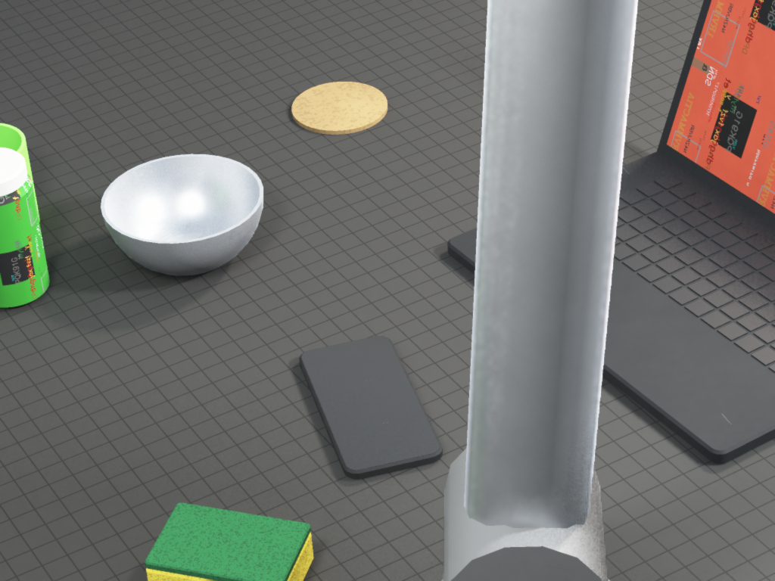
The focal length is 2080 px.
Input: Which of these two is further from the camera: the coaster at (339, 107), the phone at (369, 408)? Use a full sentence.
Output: In terms of distance to the camera, between the coaster at (339, 107) and the phone at (369, 408) the larger belongs to the coaster.
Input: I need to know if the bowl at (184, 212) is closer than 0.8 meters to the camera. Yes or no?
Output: No.
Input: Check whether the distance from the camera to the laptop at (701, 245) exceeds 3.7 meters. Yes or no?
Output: No.
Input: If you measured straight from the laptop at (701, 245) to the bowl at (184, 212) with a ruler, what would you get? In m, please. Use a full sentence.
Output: The straight-line distance between the laptop at (701, 245) and the bowl at (184, 212) is 0.43 meters.
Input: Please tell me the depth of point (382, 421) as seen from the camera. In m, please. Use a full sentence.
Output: Measured from the camera, point (382, 421) is 1.51 meters away.
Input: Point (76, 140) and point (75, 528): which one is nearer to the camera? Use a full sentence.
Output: Between point (76, 140) and point (75, 528), the one more in the foreground is point (75, 528).
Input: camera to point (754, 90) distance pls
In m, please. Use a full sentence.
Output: By my estimate, point (754, 90) is 1.69 meters from the camera.
